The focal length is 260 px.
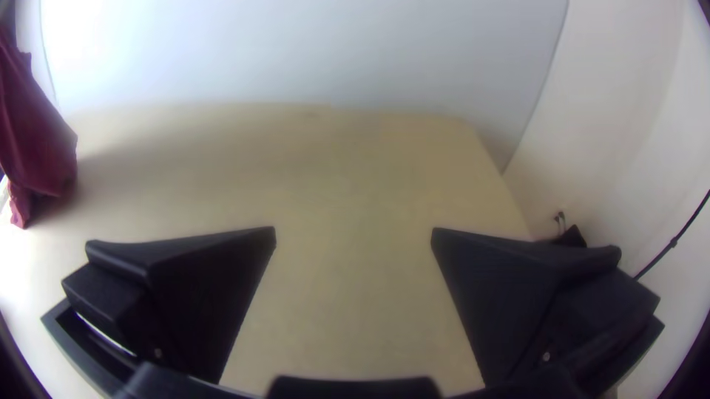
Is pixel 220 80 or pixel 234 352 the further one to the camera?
pixel 220 80

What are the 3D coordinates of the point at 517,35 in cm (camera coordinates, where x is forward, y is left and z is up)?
(46.1, -39.3, 32.8)

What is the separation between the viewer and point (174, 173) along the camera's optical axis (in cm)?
29.7

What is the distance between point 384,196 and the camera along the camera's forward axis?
30.9 cm

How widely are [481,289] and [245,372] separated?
0.654 feet

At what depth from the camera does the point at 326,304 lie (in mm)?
204

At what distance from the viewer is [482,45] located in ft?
1.61

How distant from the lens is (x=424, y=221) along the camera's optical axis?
284 millimetres

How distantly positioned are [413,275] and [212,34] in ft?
2.00

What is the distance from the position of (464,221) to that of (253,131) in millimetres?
337

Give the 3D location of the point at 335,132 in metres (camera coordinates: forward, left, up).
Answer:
(0.399, 0.032, 0.058)

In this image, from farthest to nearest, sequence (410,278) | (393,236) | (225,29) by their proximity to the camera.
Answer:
1. (225,29)
2. (393,236)
3. (410,278)

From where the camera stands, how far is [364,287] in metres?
0.22

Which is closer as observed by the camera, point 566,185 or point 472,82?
point 472,82

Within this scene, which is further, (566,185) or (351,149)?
(566,185)

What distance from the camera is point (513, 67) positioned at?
521 mm

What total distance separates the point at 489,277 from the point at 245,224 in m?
0.25

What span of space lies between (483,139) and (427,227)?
0.52 meters

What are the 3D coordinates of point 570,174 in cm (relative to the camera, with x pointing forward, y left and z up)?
(77.2, -89.0, -2.1)

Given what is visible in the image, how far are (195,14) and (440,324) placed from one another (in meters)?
0.70

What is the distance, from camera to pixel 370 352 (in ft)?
0.57

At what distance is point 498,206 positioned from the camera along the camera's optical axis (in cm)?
30.9

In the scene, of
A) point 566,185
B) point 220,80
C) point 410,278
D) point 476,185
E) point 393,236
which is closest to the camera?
point 410,278
